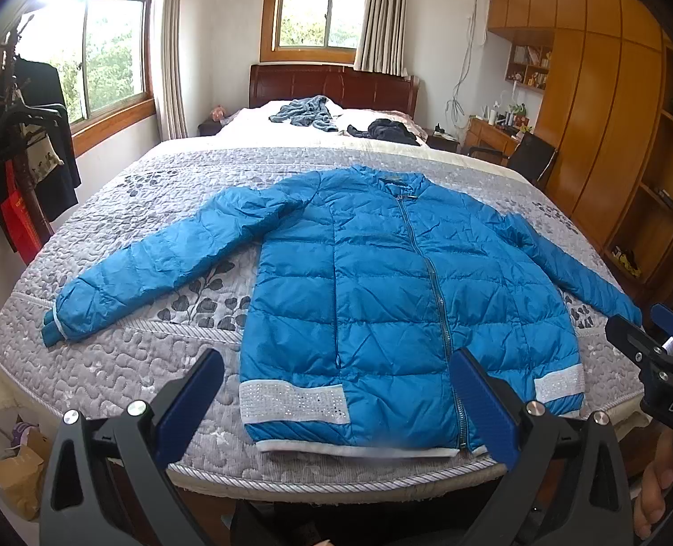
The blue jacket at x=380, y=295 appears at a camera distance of 31.5 cm.
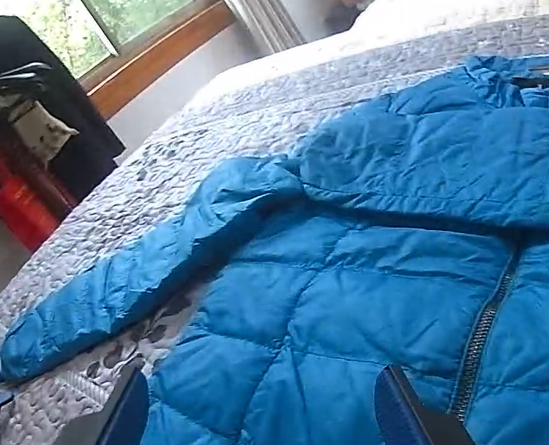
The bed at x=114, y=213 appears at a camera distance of 69.3 cm.
